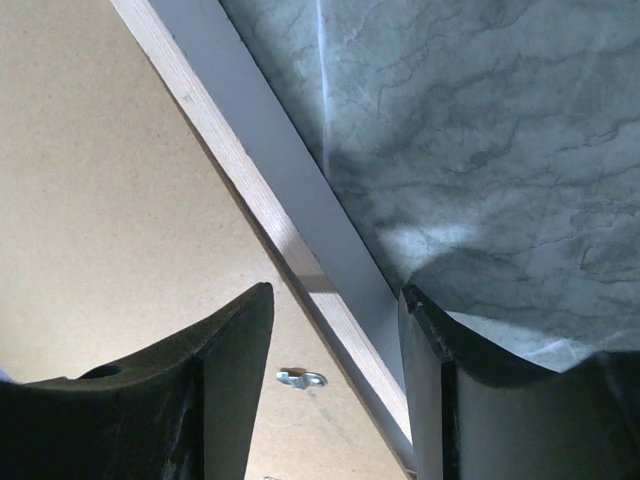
[INFO] real distance the point at (215, 133) to the point at (206, 266) (millimeters): 76
[INFO] true distance the point at (8, 174) to the point at (468, 163) (millimeters): 238
[INFO] the point at (206, 266) z-depth (millimeters): 192
[INFO] nearer of the point at (468, 163) and the point at (607, 40): point at (607, 40)
[INFO] distance to the point at (8, 174) minus distance to the point at (180, 114) (millimeters): 86
